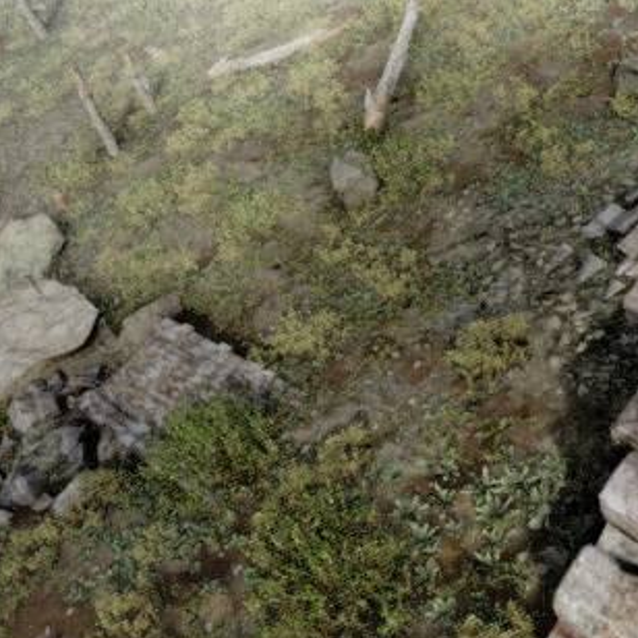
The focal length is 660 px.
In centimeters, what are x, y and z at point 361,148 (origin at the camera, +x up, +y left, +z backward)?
(344, -88, -1312)

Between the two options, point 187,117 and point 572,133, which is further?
point 187,117

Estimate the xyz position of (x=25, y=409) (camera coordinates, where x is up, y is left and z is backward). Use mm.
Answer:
(-1488, 4887, -11386)

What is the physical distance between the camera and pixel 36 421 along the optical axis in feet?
36.5

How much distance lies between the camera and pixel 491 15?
1392cm

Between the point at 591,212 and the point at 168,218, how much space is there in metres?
8.62

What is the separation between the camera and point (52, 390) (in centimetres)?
1177

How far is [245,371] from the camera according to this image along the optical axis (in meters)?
9.95

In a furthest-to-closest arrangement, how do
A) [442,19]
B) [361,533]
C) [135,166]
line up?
[135,166] > [442,19] > [361,533]

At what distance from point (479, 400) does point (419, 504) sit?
1453mm

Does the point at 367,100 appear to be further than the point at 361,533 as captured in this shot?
Yes

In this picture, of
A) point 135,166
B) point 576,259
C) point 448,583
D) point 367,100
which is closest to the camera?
point 448,583

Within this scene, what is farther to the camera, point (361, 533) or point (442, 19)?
point (442, 19)

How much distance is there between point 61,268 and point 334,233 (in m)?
6.63

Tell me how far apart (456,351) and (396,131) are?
5.12 meters

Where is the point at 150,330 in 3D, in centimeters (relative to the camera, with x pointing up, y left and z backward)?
(-18, 294, -1180)

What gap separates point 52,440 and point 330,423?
15.8 feet

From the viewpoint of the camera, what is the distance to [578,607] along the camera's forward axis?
5.51 meters

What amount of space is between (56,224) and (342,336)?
27.7ft

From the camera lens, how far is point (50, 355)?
12171mm

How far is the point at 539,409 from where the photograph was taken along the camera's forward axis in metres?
7.55

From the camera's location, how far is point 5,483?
34.8ft

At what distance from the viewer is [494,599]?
6466 millimetres
